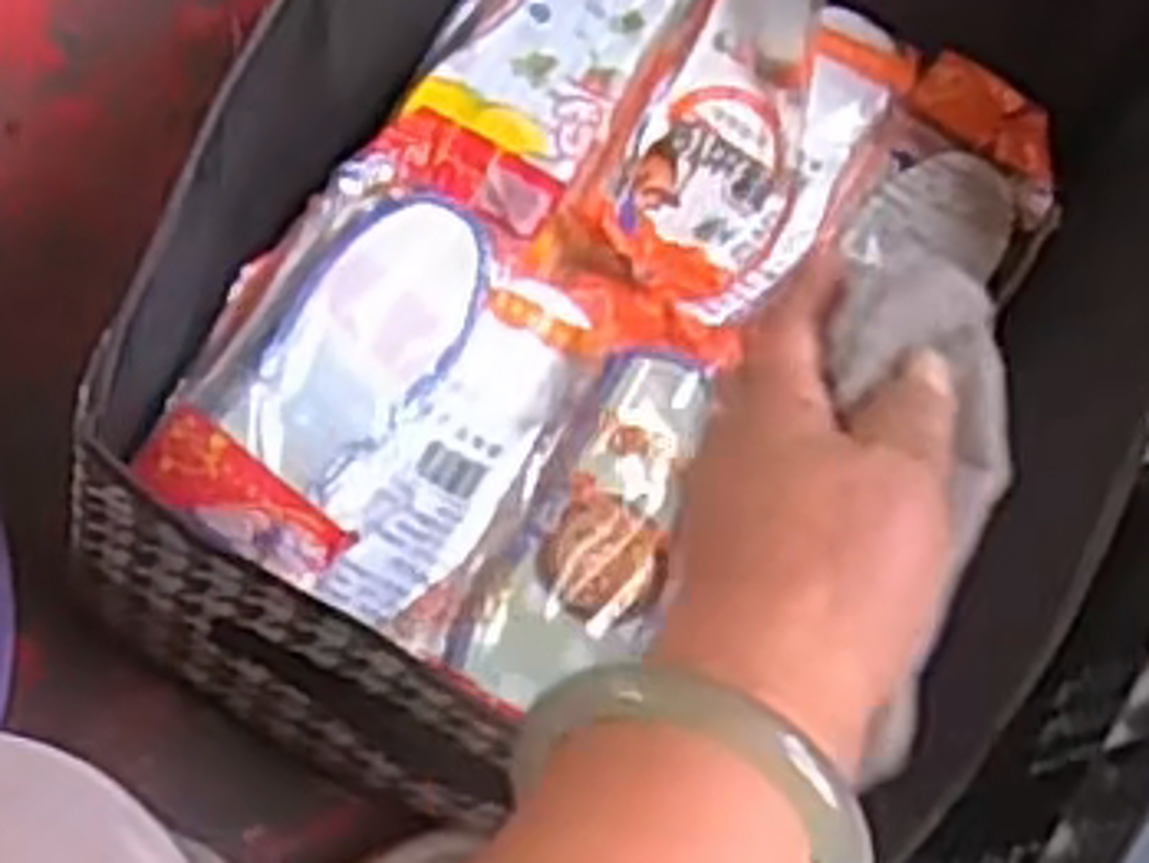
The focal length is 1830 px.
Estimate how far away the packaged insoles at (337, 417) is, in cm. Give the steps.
Opposite edges: (481, 217), (266, 571)
Real size ≈ 16.2 cm
Size in pixels = √((481 − 266)² + (571 − 217)²) = 414 px
Depth = focal length × real size / size in pixels = 1830 × 16.2 / 414 = 71.6 cm
